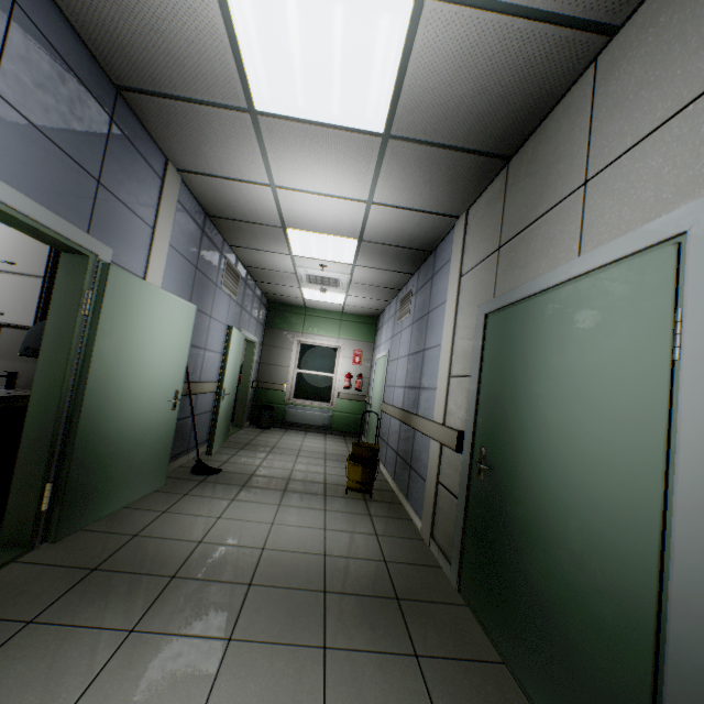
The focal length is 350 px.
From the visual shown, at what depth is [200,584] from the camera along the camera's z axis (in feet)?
7.44

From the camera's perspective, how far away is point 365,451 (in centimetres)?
476

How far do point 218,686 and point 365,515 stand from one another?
8.01ft

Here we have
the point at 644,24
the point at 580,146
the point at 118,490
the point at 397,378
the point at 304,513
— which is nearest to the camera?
the point at 644,24

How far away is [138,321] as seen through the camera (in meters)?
3.04

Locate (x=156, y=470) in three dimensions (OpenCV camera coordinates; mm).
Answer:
(-2029, 1229, 3658)

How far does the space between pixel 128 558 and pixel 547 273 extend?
331 cm

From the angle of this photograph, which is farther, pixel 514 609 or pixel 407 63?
pixel 407 63

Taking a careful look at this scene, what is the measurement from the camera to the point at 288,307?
31.2ft

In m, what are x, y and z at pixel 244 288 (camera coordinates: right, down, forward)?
(-2.10, -1.24, 6.89)

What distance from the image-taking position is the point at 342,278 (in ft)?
20.6

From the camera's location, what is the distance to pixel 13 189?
187 cm

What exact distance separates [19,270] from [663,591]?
4.20m

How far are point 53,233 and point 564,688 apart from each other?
358 centimetres

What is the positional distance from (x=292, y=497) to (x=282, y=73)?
395 cm

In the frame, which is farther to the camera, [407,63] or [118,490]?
[118,490]

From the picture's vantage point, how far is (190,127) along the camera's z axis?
2859mm

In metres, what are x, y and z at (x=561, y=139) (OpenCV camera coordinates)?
(1.26, -1.28, 2.11)

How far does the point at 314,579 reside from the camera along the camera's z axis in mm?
2504

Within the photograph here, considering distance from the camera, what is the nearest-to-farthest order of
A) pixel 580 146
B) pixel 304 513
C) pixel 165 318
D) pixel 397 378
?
pixel 580 146 → pixel 165 318 → pixel 304 513 → pixel 397 378

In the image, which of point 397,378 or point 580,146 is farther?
point 397,378

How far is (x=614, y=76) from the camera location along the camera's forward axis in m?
1.73

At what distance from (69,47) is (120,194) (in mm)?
893
